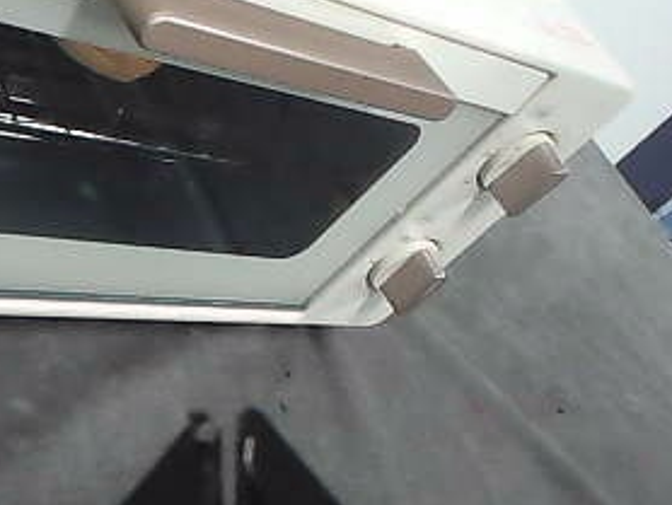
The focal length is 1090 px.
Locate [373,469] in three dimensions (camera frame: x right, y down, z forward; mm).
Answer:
(17, 104, 541)

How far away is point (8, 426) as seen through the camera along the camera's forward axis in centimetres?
40.7

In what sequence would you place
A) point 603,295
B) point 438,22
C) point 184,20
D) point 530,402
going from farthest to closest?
point 603,295 → point 530,402 → point 438,22 → point 184,20

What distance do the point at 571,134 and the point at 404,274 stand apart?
98 millimetres

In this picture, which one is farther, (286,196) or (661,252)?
(661,252)

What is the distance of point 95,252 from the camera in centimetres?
40.8

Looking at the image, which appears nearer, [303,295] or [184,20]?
[184,20]

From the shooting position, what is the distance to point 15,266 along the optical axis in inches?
15.39

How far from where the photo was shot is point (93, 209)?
421 mm

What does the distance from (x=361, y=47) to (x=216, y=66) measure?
0.069 meters

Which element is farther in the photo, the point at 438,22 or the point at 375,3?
the point at 438,22

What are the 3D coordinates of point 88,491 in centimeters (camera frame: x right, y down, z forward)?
(-9.3, 9.0, 41.3)

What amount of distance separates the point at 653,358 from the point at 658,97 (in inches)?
37.09

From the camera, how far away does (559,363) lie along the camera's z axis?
2.450 feet

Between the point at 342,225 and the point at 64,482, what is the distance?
0.520ft

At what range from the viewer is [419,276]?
515 millimetres

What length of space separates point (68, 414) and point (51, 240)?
0.080 m

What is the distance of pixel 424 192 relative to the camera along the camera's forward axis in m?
0.482

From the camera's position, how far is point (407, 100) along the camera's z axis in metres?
0.355

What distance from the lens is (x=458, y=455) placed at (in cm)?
59.7

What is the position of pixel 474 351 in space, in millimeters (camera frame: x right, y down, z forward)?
(83, 60, 682)

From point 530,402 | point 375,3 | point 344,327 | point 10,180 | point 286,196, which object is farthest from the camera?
point 530,402

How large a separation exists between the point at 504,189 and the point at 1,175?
0.700 feet
